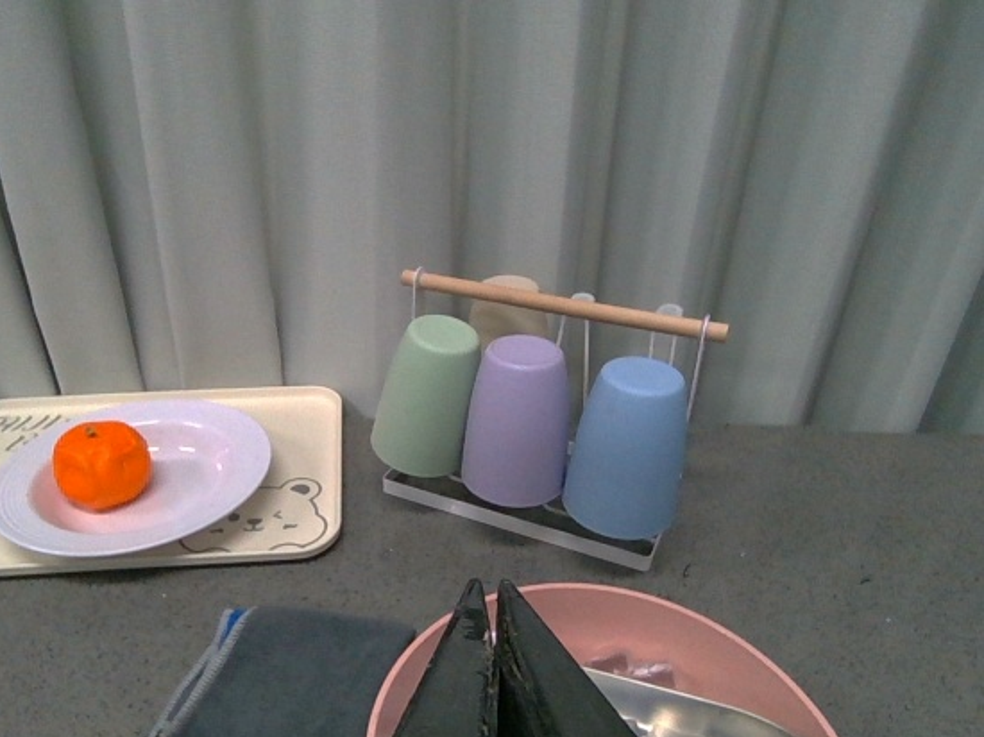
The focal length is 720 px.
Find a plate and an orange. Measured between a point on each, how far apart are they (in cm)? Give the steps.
Plate: pixel (206, 469), depth ≈ 64.6 cm
Orange: pixel (101, 462), depth ≈ 56.5 cm
Offset across the image ≈ 6.2 cm
Depth offset = 64.6 − 56.5 = 8.1 cm
Straight-line distance = √(offset across the image² + depth offset²) = √(6.2² + 8.1²) = 10.2 cm
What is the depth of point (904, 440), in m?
0.704
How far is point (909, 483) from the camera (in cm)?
63.9
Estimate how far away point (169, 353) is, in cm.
73.9
